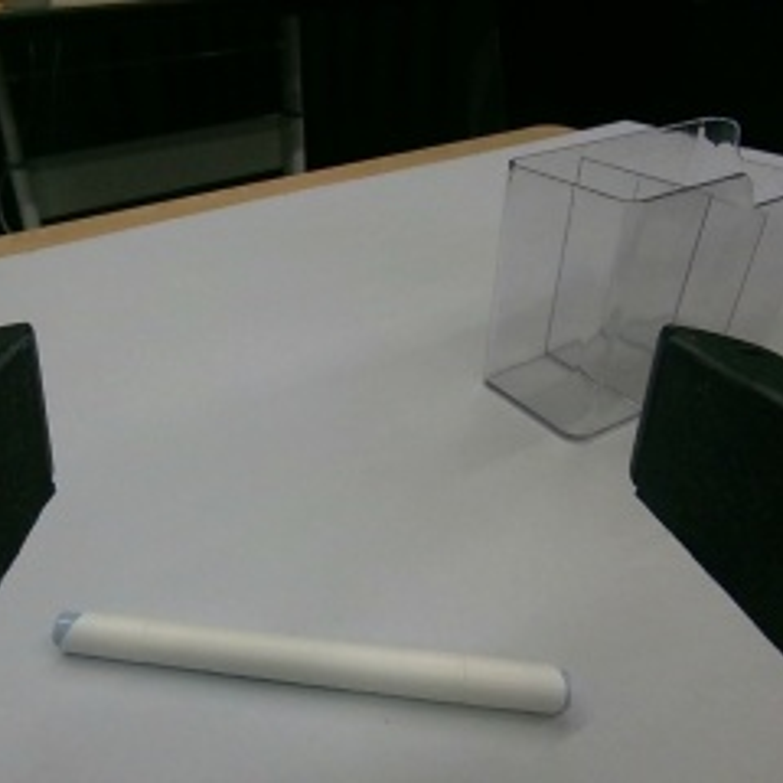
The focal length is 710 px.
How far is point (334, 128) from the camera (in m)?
2.076
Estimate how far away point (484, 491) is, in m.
0.275
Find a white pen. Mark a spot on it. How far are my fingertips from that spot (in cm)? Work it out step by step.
Where the fingertips would meet: at (357, 404), depth ≈ 11.2 cm
White pen: at (474, 680), depth ≈ 19.5 cm
Forward = object depth - fingertip depth = 19.5 - 11.2 = 8.3 cm
Right of the fingertips ≈ 4.0 cm
Down from the fingertips ≈ 7.8 cm
Distance = sqrt(forward^2 + right^2 + down^2) = sqrt(8.3^2 + 4.0^2 + 7.8^2) = 12.1 cm
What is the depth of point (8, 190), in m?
1.787
